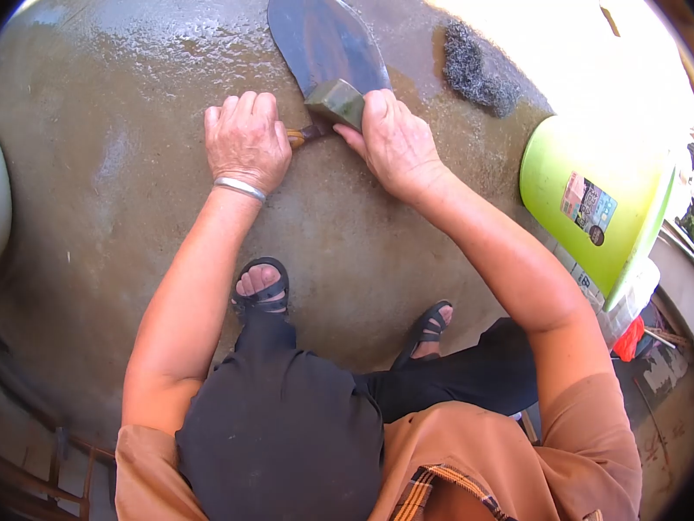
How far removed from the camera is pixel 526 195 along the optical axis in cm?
44.5

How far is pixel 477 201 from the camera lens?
0.798 ft

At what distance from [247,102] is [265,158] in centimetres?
6.8

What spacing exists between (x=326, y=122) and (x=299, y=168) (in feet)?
0.239

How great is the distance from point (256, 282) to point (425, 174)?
28.2cm

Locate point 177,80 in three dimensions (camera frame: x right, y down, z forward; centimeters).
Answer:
(-19.1, -21.0, 20.6)

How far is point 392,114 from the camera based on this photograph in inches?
9.46

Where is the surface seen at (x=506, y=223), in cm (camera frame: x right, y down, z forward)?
(16.2, -3.8, 23.5)

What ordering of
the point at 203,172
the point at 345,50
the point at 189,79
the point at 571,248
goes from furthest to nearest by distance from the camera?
the point at 571,248 > the point at 203,172 > the point at 345,50 > the point at 189,79

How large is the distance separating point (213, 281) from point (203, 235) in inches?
1.88

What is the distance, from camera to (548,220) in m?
0.392

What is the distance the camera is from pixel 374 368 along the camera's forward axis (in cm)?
70.9

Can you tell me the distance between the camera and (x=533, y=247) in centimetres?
22.4

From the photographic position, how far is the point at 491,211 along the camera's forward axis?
238mm

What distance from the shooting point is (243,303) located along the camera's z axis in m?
0.388

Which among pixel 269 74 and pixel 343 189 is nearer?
pixel 269 74

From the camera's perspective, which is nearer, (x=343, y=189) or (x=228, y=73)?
(x=228, y=73)

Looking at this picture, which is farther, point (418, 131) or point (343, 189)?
point (343, 189)

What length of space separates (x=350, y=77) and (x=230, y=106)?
0.147 metres

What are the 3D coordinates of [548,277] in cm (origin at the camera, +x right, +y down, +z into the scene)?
(20.4, 1.6, 21.2)

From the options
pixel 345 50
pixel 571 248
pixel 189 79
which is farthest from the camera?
pixel 571 248

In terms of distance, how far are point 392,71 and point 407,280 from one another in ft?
1.248

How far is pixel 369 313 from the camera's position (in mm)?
557
